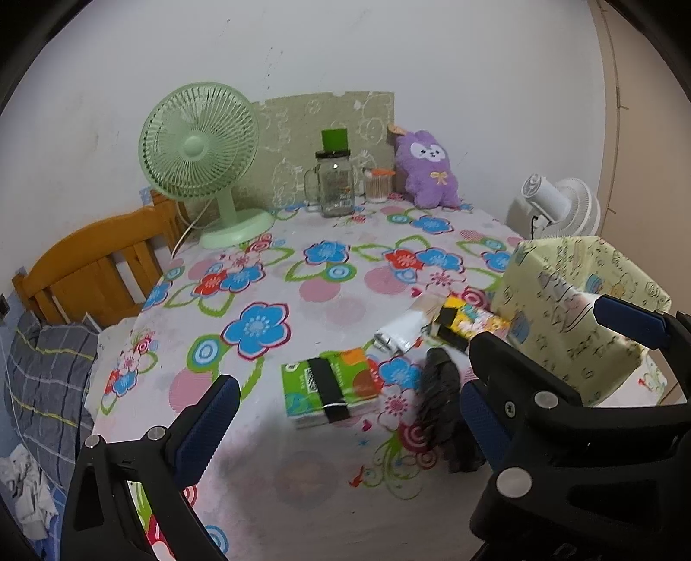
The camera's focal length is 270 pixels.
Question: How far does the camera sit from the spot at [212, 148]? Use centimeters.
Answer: 33

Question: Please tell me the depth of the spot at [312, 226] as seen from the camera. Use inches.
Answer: 20

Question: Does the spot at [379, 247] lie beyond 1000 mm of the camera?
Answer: no

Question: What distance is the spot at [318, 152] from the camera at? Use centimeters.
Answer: 47

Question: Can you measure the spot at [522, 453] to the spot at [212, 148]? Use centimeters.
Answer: 47

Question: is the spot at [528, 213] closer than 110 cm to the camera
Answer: yes

